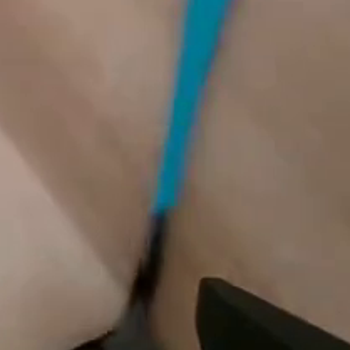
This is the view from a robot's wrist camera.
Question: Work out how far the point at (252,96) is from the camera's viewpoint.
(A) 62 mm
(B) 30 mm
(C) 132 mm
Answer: C

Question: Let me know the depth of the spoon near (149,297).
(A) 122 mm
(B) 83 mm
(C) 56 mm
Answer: A

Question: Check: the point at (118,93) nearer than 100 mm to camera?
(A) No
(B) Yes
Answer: A

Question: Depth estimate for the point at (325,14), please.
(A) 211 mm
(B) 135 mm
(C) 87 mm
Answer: B

